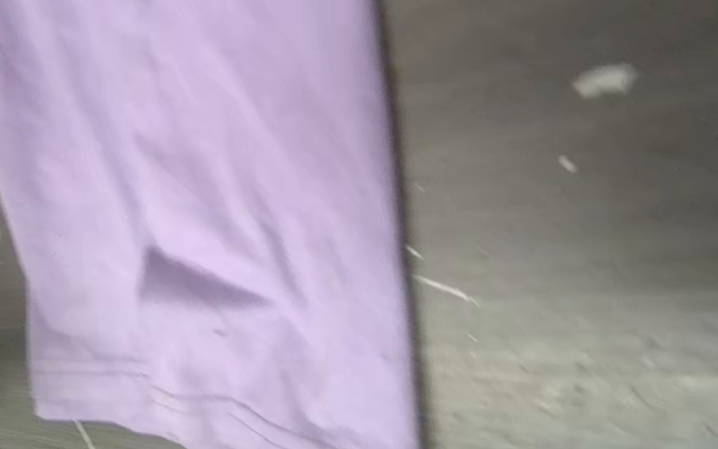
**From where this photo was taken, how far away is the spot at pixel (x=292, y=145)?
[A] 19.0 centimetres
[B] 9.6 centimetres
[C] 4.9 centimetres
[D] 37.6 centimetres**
A

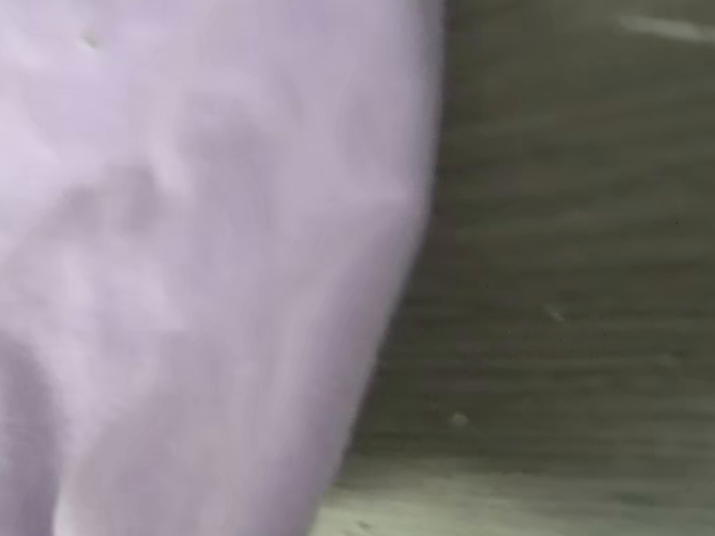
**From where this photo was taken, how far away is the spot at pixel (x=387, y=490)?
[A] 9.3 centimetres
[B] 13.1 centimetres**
B

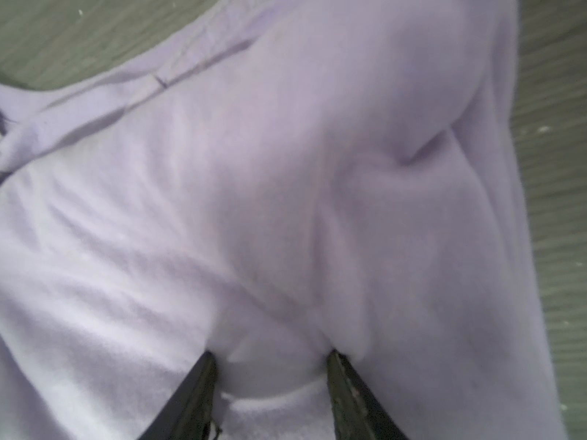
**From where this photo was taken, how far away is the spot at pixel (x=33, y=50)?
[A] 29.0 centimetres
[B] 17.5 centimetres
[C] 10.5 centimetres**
C

